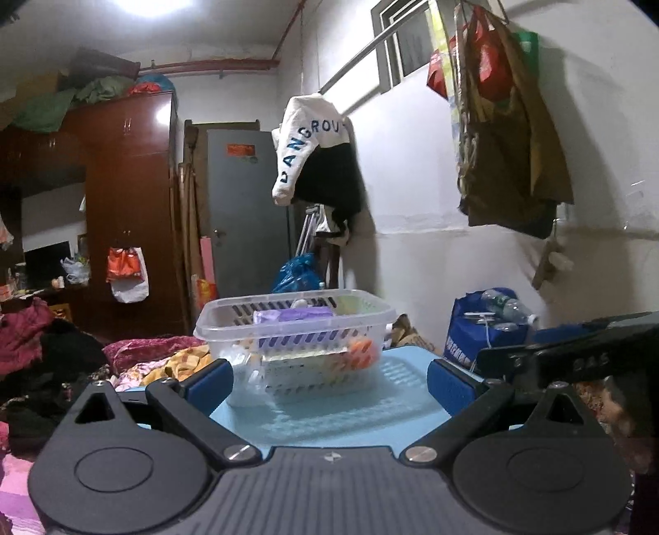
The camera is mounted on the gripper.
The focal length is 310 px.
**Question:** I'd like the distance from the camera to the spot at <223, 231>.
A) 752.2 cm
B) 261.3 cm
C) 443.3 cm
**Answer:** B

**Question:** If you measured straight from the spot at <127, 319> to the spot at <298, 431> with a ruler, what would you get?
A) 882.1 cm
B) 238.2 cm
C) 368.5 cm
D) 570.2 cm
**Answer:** B

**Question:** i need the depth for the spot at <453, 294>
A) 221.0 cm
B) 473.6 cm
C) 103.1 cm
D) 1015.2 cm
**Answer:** C

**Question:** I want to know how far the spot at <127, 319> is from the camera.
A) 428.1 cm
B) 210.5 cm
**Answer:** B

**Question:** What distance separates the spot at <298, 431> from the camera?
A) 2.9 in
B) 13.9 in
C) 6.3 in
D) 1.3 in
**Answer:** B

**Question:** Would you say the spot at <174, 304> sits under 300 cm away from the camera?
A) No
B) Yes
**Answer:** B

